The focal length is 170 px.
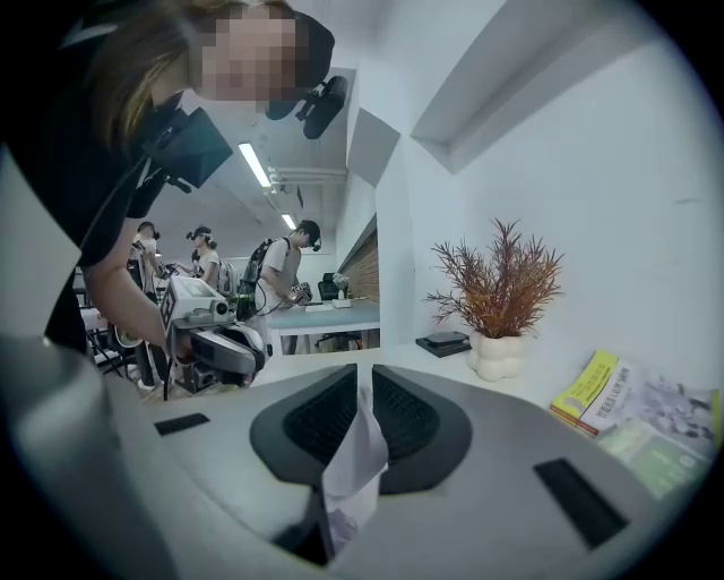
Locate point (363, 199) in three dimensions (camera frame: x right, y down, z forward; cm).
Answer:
(-1.4, -79.4, 149.3)

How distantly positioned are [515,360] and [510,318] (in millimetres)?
84

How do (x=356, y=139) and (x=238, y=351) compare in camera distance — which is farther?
(x=356, y=139)

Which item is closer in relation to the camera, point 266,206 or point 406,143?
point 406,143

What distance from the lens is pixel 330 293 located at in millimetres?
3022

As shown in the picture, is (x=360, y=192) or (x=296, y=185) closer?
(x=360, y=192)

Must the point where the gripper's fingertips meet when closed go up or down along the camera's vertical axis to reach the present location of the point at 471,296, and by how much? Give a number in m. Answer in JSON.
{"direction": "up", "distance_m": 0.036}

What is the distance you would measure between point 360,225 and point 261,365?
163.4 cm

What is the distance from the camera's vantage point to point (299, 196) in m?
3.466

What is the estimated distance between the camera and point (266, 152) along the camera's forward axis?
7.432ft

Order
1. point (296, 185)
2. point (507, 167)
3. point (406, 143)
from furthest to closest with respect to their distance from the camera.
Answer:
1. point (296, 185)
2. point (406, 143)
3. point (507, 167)

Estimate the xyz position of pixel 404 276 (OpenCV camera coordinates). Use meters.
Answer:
(0.134, -0.029, 0.574)

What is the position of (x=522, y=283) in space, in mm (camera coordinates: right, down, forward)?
(226, -3, 197)

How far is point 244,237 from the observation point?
159.64 inches

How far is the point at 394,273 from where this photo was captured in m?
0.671

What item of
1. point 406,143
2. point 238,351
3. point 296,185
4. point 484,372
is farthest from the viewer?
point 296,185

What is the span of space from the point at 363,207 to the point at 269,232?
410.6cm

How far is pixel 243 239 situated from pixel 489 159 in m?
5.255

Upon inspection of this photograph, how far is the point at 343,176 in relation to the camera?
9.132ft

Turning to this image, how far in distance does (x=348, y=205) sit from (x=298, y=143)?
55.83 inches

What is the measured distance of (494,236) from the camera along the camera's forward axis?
1.317 ft

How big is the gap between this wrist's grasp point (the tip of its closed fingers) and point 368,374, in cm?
24.6

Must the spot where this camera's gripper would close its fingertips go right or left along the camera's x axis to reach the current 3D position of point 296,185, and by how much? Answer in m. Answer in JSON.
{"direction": "left", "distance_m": 1.386}

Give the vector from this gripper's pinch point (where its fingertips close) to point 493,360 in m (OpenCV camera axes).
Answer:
(0.222, 0.073, 0.128)

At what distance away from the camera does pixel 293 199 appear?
3.664m

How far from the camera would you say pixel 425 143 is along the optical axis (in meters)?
0.518

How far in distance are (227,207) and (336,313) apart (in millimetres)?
4298
